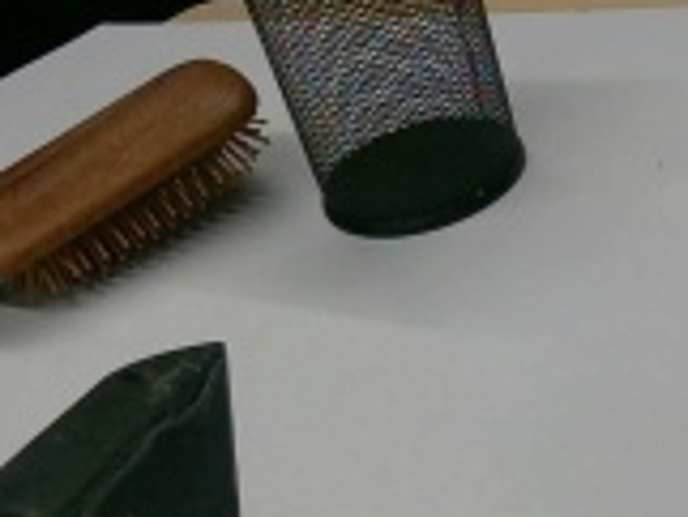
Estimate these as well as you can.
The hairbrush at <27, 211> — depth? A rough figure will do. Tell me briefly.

0.37 meters from the camera.

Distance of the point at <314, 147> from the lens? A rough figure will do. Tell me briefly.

I'd say 0.35 meters.

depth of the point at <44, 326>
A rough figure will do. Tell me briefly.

It's 0.37 meters away.

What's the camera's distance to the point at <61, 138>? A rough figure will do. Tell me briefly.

0.40 meters, roughly.

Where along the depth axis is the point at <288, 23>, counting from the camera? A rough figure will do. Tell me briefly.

Its depth is about 0.31 meters.

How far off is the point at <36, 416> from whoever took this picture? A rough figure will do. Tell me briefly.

Around 0.33 meters.

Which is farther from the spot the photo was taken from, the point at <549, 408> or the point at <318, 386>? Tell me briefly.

It's the point at <318, 386>.

